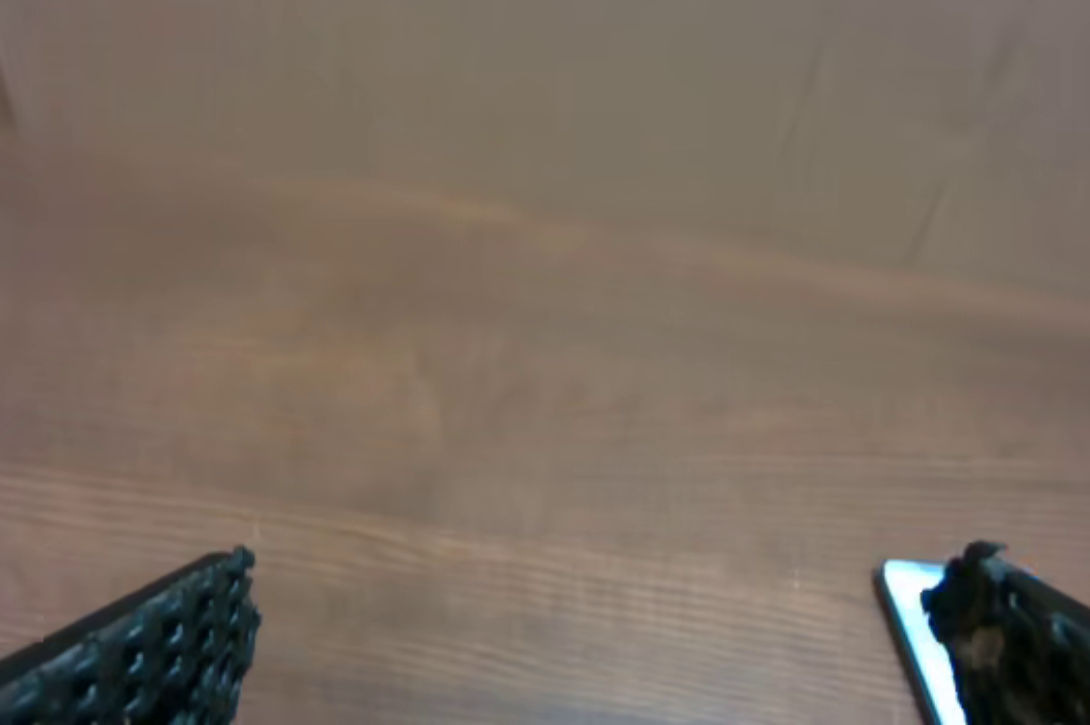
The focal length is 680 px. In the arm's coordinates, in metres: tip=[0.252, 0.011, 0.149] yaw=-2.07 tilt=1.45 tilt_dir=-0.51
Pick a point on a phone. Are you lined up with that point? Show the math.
Phone: at (910, 612)
Going straight down, the gripper lands: below the picture
Gap right in the picture ≈ 0.172 m
Gap up in the picture ≈ 0.125 m
Picture right, in the arm's axes = (cos(yaw), sin(yaw)) = (cos(-2.07), sin(-2.07)) = (-0.479, -0.878)
Picture up, in the arm's axes = (-sin(yaw), cos(yaw)) = (0.878, -0.479)
Move = gap right × picture right + gap up × picture up = 0.172 × (-0.479, -0.878) + 0.125 × (0.878, -0.479) = (0.027, -0.211) m
New position = tip + move = (0.252, 0.011) + (0.027, -0.211) = (0.279, -0.200) m
Distance to move = √(0.027² + (-0.211)²) = 0.213 m
Lined up (within 0.02 m)? 0.213 ≥ 0.02, so no
